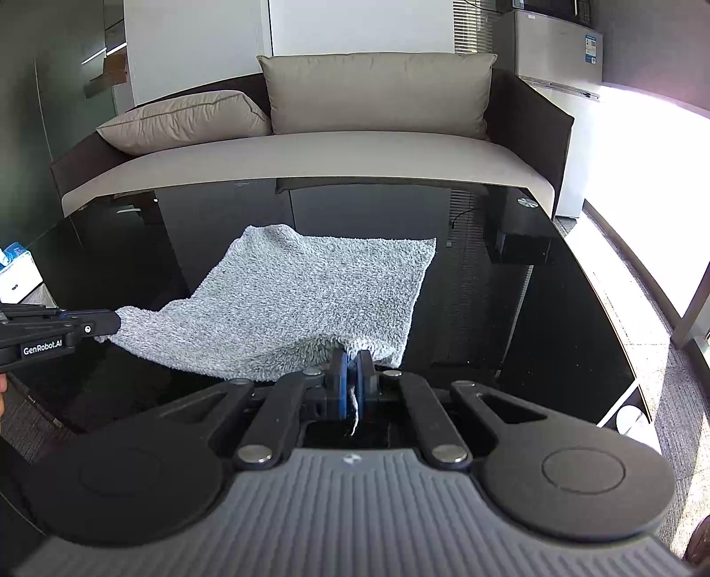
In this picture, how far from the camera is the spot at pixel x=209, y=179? ~82 centimetres.
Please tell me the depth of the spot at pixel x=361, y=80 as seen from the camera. ~112 centimetres.
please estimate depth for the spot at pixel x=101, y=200 ~77 centimetres.
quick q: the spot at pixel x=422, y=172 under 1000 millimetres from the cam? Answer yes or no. Yes.
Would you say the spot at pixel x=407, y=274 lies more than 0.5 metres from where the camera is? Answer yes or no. No.
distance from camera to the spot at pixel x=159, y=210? ~62 centimetres.
